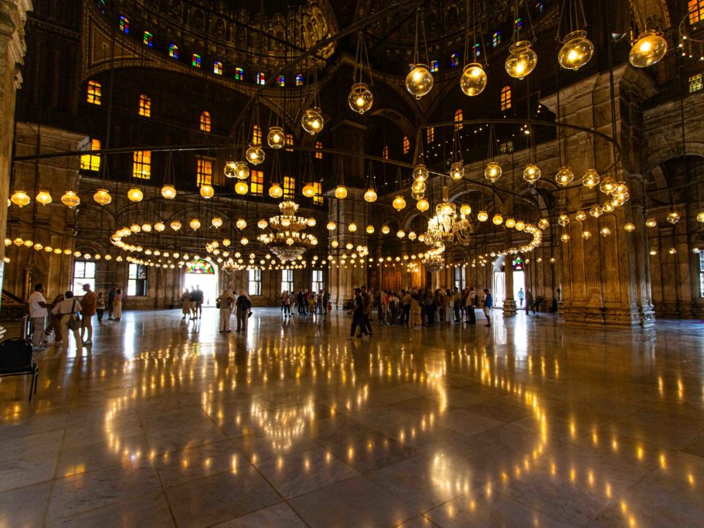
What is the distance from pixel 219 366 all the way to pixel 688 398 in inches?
240

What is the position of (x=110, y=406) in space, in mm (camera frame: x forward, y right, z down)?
(3978, -2497, 1478)

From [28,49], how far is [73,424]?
1518 cm

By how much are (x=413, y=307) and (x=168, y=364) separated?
310 inches

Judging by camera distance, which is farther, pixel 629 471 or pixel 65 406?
pixel 65 406

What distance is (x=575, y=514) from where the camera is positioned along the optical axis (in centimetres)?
196

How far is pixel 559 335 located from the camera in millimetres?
9210

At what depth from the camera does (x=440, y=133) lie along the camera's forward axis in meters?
21.0

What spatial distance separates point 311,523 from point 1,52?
5931 mm

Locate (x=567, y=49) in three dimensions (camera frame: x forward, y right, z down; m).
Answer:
(3.51, 2.07, -2.06)

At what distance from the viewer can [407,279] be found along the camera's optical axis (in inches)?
937

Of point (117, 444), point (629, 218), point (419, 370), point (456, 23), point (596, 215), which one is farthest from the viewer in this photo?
point (456, 23)

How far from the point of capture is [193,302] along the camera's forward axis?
50.0ft

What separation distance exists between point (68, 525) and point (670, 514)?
3.15m

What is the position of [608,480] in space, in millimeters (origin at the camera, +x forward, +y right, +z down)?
(2307, 1624, 1367)

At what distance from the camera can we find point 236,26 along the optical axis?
21940 millimetres

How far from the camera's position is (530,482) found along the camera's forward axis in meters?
2.30

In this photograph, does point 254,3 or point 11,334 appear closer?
point 11,334

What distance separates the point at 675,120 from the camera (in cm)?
1133

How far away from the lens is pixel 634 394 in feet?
13.6

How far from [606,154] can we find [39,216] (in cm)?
1782

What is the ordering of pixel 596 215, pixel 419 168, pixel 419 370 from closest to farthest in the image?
1. pixel 419 370
2. pixel 419 168
3. pixel 596 215

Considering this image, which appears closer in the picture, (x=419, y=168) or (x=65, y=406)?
(x=65, y=406)
